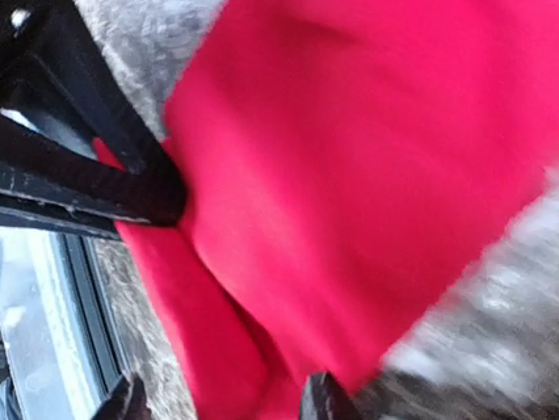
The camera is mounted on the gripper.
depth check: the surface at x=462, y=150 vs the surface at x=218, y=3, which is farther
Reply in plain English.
The more distant is the surface at x=218, y=3.
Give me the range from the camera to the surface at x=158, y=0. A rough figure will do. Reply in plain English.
About 13 centimetres from the camera.
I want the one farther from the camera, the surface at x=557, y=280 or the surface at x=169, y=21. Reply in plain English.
The surface at x=169, y=21 is the more distant one.
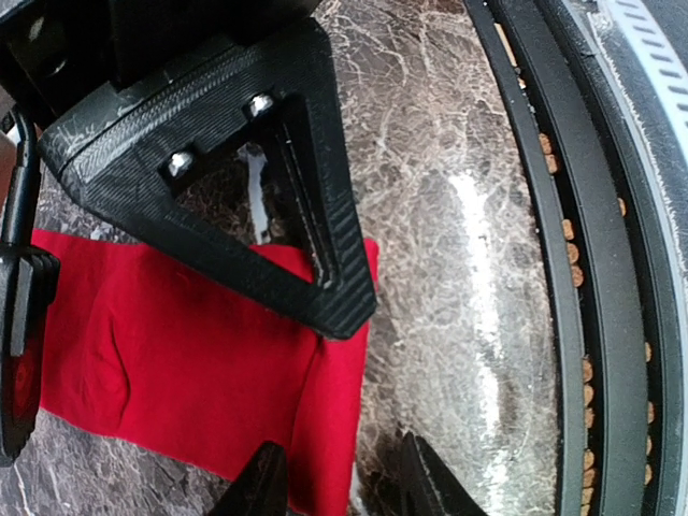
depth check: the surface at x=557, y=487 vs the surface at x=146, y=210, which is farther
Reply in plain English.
The more distant is the surface at x=557, y=487.
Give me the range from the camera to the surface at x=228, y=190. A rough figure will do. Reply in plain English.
About 13 centimetres from the camera.
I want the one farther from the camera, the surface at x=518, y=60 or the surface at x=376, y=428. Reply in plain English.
The surface at x=518, y=60 is the more distant one.
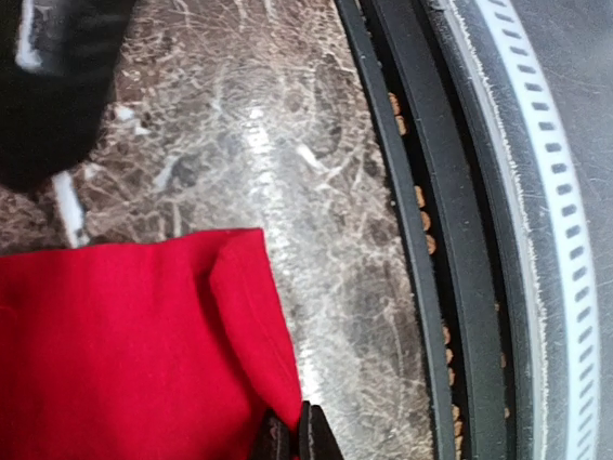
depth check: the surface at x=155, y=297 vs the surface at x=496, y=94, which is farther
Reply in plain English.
The more distant is the surface at x=496, y=94.
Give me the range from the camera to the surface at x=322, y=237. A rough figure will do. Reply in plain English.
About 11 centimetres from the camera.
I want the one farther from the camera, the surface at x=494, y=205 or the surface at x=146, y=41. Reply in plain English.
The surface at x=494, y=205 is the more distant one.
